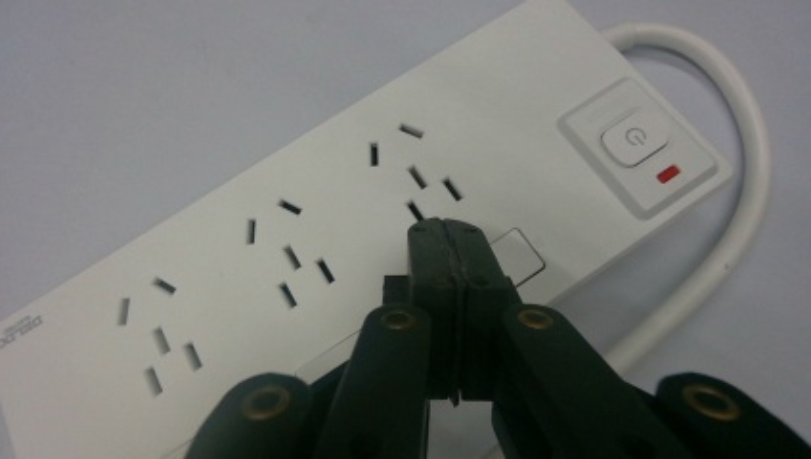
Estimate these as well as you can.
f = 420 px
Query: Jaw opening for the power button located at (634, 138) (mm)?
Result: ~13 mm
Query: The power button located at (634, 138) — depth (mm)?
Result: ~122 mm
